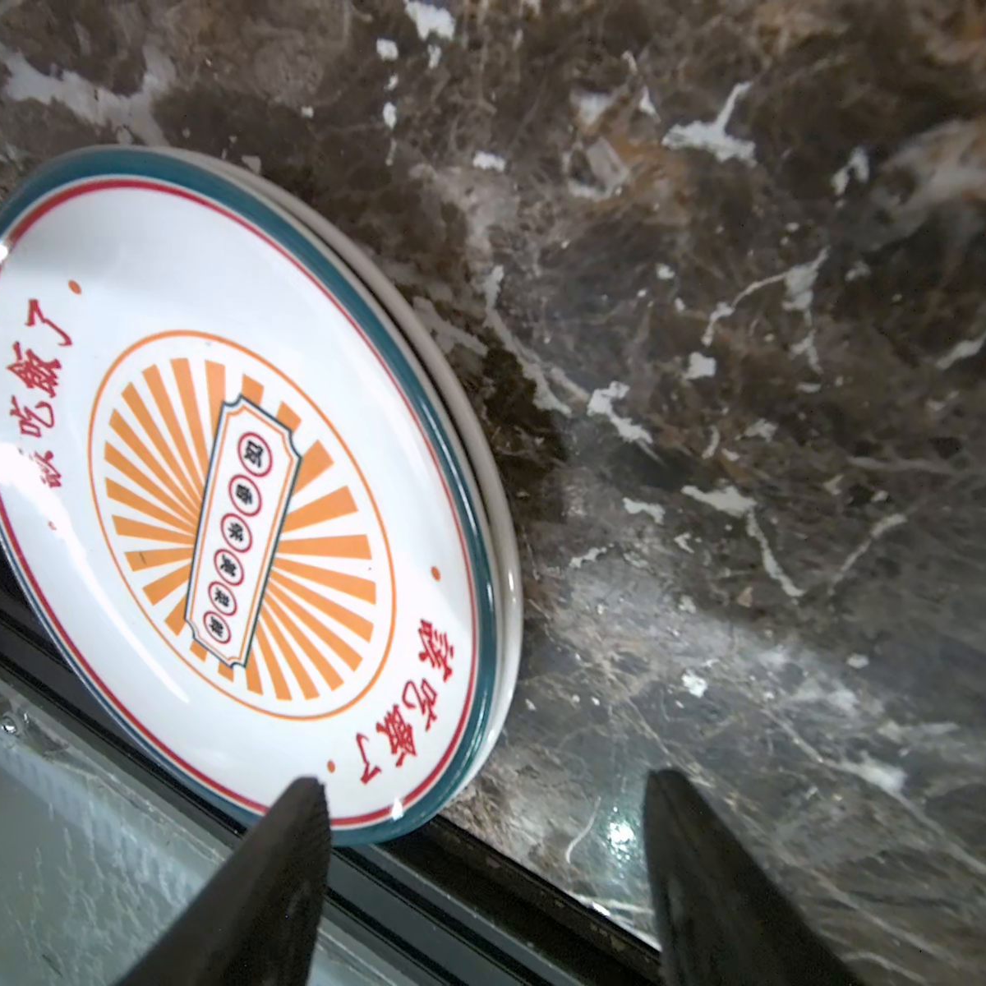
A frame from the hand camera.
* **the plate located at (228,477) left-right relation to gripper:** left
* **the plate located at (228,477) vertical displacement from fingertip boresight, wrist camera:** 2.3 cm up
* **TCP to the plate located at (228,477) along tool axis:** 7.4 cm
